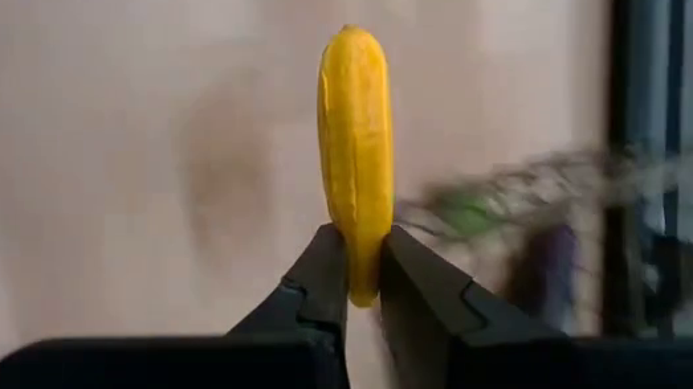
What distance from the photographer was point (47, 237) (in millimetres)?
206

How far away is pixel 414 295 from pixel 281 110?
0.180 metres

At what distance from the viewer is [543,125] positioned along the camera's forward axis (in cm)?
30.3

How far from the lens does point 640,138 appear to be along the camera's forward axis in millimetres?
312

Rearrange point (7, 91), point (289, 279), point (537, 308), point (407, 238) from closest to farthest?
point (289, 279)
point (407, 238)
point (7, 91)
point (537, 308)

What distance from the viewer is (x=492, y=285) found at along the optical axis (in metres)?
0.310

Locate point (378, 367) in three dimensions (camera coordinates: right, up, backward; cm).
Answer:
(2.0, -11.3, -28.8)

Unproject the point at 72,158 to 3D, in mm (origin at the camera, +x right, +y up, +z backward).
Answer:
(-138, 18, -204)

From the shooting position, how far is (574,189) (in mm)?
320

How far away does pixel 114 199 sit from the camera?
21.5cm

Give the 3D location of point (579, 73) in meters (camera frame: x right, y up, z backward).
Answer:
(0.161, 0.084, -0.307)

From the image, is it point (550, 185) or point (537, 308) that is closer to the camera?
point (537, 308)

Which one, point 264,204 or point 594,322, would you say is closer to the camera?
point 264,204

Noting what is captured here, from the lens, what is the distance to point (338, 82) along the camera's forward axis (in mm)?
89

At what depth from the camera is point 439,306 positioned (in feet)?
0.224

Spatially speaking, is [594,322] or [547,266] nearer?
[547,266]

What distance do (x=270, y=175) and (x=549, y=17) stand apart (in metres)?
0.213

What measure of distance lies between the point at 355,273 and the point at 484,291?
33mm

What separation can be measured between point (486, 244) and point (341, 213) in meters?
0.230

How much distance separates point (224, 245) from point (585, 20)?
0.282m

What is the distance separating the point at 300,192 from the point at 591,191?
0.714 feet

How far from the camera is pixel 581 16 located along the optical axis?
0.983ft

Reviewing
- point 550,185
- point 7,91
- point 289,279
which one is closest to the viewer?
point 289,279
